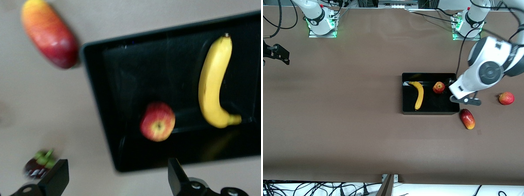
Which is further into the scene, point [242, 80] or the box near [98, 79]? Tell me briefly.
My answer is point [242, 80].
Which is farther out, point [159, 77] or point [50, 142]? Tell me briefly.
Point [50, 142] is further away.
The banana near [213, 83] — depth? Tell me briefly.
Depth: 31.2cm.
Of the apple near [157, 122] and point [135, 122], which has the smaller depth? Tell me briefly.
The apple near [157, 122], by the look of it.
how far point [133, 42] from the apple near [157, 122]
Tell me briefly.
Straight line: 15.6cm.
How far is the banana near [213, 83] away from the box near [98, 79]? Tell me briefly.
It comes to 21.0cm.
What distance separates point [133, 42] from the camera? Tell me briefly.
31.8cm.
